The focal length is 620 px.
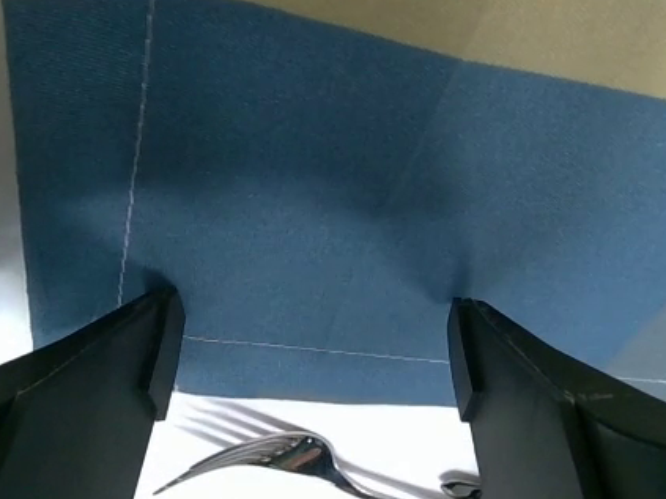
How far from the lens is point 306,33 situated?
0.325 feet

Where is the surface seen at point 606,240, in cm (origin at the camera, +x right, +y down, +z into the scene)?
(6.4, -0.2, 14.4)

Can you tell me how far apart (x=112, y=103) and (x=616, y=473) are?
9.3 centimetres

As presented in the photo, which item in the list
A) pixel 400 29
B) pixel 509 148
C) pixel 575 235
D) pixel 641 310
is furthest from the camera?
pixel 641 310

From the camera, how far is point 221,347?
0.161 meters

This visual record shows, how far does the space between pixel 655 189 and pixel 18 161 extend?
0.425 ft

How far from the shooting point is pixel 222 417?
192mm

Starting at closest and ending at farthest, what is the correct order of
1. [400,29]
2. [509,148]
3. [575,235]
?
[400,29]
[509,148]
[575,235]

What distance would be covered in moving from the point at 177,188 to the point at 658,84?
9.3 cm

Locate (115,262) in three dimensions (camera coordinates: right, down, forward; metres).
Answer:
(-0.047, 0.003, 0.134)

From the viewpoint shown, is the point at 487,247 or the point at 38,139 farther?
the point at 487,247

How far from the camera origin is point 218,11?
95 millimetres

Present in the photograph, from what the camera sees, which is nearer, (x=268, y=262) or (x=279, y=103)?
(x=279, y=103)

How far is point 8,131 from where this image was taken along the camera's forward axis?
10.8 cm

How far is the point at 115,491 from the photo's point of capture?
118 mm

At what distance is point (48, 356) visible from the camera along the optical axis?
10.3 cm

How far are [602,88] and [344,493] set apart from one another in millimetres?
186

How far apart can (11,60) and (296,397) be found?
0.395ft

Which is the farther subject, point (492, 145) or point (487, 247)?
point (487, 247)

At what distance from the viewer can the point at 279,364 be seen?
0.170 meters

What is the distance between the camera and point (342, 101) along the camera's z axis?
0.109 meters

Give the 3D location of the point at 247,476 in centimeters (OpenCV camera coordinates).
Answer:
(-3.1, 8.2, 22.4)

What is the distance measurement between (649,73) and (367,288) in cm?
7.5
